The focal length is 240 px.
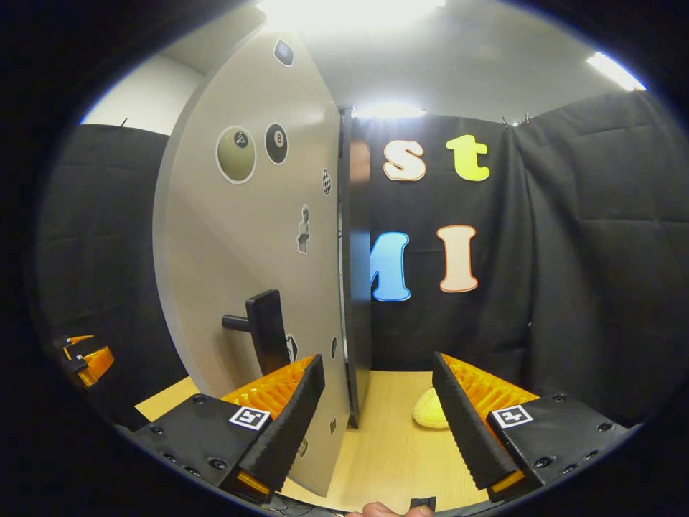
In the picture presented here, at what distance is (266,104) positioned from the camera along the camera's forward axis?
0.170 meters

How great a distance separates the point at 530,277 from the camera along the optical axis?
69.9 centimetres

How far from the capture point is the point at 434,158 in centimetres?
89.9

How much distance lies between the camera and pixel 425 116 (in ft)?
2.989

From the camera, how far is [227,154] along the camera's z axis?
14.0cm

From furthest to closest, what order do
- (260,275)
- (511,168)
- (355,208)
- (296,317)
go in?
(511,168), (355,208), (296,317), (260,275)

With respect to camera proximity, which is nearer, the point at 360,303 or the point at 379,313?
the point at 360,303

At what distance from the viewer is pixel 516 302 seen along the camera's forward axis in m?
0.734

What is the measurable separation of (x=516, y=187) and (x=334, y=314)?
1.013 meters

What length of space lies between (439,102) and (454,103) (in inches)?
3.73

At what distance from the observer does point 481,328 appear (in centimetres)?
83.4

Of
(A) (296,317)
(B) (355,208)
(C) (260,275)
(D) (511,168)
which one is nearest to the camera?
(C) (260,275)

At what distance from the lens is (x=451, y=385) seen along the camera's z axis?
9.4 centimetres

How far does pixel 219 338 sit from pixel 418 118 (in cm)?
125.0

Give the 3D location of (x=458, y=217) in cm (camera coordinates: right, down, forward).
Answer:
(48.4, -20.7, 88.3)

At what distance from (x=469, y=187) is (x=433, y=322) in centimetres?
70.8

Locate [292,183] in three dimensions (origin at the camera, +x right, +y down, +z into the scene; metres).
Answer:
(-0.061, -0.096, 0.244)

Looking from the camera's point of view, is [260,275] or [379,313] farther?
[379,313]

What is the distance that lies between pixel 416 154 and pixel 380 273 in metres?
0.632

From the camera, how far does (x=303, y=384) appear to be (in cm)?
10.7

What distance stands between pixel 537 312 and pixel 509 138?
0.990 metres

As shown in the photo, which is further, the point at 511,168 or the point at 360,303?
the point at 511,168

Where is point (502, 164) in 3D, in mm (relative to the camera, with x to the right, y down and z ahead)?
(759, -543, 843)
